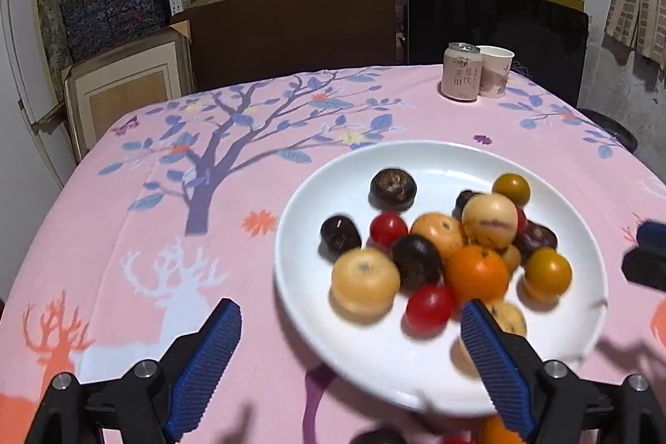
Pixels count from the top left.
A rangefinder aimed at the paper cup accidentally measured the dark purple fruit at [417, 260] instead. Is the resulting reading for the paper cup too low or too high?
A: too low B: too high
A
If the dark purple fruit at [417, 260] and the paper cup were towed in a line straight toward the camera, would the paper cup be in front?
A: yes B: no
B
